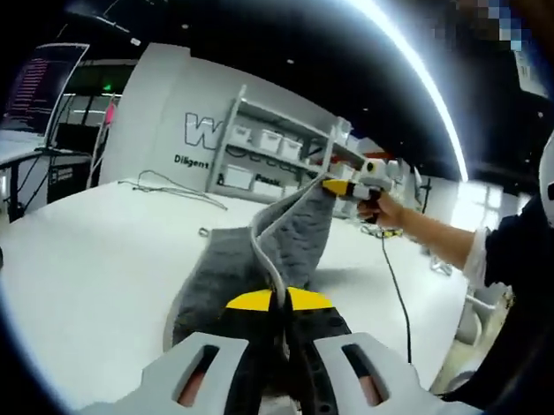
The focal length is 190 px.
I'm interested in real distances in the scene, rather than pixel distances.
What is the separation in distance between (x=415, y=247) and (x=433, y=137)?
3.415 metres

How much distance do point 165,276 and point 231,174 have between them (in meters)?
2.389

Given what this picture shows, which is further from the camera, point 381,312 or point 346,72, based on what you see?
point 346,72

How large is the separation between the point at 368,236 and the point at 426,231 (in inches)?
30.68

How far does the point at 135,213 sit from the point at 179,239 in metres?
0.184

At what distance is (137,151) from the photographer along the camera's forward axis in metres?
2.125

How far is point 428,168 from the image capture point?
412.9 cm

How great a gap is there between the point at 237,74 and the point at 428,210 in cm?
547.5

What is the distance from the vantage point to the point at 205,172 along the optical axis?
2.630m

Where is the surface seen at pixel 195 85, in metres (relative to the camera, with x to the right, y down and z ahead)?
(-1.290, -1.926, 2.287)

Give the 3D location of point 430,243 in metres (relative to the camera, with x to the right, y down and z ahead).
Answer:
(0.348, 0.081, 0.312)

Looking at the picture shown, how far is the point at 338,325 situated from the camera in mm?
66

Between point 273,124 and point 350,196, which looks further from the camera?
point 273,124

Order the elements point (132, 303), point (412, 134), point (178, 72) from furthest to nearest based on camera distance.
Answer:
point (412, 134) → point (178, 72) → point (132, 303)

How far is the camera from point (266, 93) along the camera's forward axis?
2.789 m

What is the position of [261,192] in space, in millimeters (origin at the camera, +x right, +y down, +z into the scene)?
(-219, -225, 2719)

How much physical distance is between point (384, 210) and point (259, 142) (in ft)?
7.204

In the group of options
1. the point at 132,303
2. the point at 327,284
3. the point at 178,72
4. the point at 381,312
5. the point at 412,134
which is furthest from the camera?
the point at 412,134

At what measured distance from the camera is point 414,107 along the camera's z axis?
88.76 inches

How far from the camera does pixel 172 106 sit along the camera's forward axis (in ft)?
7.268

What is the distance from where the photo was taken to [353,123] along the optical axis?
369.7 centimetres

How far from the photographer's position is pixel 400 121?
9.581ft

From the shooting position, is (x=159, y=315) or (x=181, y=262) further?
(x=181, y=262)
